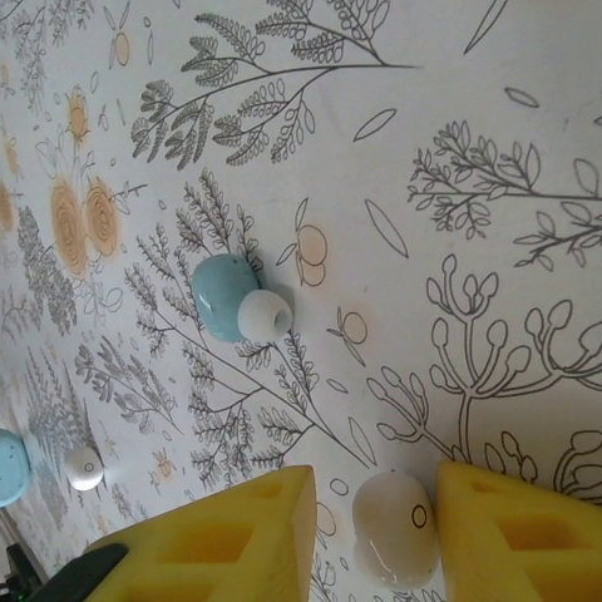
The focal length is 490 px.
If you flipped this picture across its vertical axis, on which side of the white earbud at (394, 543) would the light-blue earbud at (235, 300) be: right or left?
right
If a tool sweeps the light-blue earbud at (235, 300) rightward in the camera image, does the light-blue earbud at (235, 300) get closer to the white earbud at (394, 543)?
yes
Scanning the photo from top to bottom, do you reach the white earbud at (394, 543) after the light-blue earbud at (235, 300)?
yes
